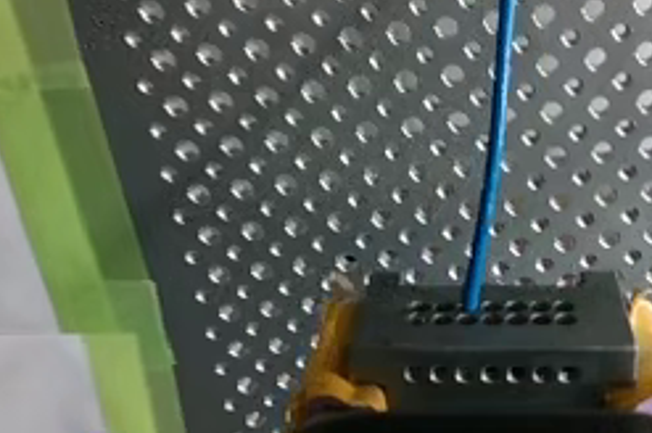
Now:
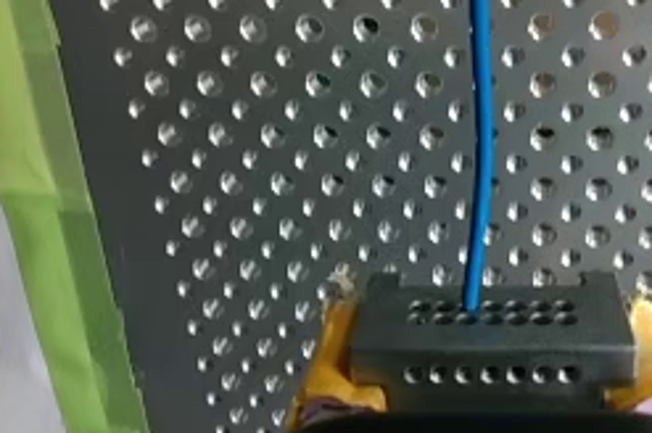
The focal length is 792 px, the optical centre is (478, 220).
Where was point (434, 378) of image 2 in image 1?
moved
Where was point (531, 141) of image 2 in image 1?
hidden
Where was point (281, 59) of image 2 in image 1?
hidden
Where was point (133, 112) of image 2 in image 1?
[229, 407]
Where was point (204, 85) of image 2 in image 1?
[284, 384]
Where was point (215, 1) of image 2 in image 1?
[292, 328]
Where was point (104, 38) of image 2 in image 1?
[210, 359]
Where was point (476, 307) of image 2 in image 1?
on the gripper
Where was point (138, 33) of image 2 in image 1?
[235, 353]
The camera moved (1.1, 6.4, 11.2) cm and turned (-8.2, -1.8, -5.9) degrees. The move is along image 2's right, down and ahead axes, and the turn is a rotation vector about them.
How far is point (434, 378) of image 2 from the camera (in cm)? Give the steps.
In image 1: it moved, so can't triangulate
Depth ≈ 11.6 cm
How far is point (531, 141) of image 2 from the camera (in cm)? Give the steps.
In image 1: hidden, so can't triangulate
Depth ≈ 28.5 cm
